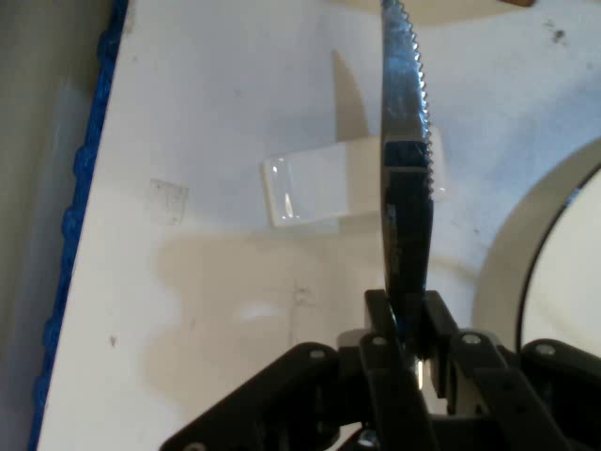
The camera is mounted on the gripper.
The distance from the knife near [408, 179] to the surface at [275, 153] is 109 millimetres.
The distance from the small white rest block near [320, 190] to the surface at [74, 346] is 139 millimetres.
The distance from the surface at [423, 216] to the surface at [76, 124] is 476 millimetres.
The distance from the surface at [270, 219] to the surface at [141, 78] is 92 millimetres.
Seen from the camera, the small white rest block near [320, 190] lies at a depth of 237 millimetres.
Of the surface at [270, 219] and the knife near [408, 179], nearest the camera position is the knife near [408, 179].
